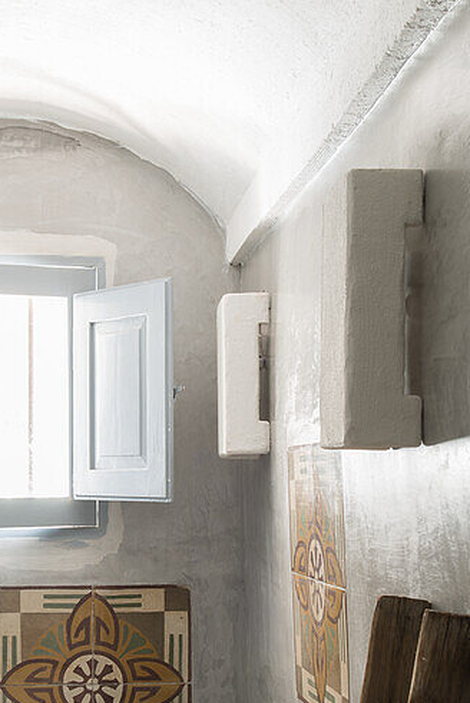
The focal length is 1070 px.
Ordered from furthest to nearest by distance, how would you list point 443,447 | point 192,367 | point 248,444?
point 192,367 > point 248,444 > point 443,447

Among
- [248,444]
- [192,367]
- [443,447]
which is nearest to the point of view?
[443,447]

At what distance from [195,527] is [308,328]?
3.43ft

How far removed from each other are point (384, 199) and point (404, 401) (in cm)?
29

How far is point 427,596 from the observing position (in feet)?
5.26

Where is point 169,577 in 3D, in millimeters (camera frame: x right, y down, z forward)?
(-193, 676, 3144)

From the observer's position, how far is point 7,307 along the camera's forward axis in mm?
3251

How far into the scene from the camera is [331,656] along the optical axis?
2.12 m

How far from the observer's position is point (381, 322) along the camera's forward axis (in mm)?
1585

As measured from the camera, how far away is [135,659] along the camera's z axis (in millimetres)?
3085

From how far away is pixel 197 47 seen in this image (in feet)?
7.88

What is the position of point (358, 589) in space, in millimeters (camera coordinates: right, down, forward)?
(226, 434, 1944)

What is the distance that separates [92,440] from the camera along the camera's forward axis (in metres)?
3.07

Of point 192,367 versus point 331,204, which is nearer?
point 331,204

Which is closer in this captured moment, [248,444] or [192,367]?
[248,444]

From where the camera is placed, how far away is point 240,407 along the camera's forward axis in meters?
2.76

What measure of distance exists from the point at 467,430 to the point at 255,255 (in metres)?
1.65

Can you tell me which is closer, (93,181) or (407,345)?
(407,345)

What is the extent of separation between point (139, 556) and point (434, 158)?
72.6 inches

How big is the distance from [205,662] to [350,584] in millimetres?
1259

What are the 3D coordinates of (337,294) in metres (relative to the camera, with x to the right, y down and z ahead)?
(0.15, -0.08, 1.64)

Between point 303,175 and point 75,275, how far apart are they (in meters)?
1.15

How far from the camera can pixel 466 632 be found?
53.2 inches
